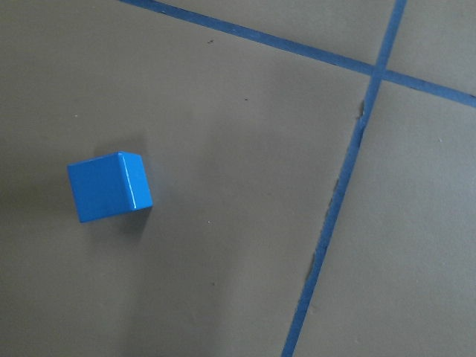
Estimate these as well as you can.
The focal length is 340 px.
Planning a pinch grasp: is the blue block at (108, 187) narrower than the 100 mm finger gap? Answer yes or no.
Yes
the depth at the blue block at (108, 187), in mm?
About 282 mm from the camera.
